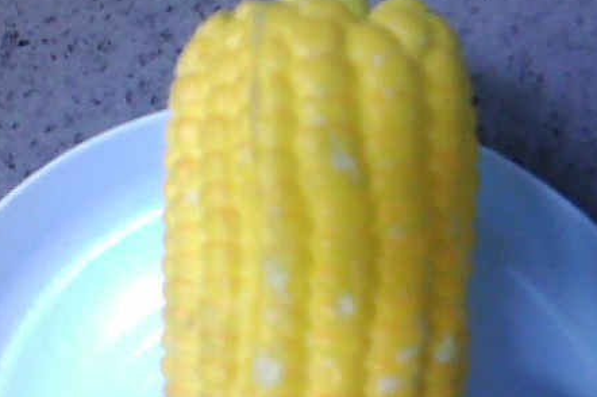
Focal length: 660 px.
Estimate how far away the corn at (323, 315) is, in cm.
10.2
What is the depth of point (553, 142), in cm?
14.5
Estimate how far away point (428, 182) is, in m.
0.098
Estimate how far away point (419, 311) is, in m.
0.097
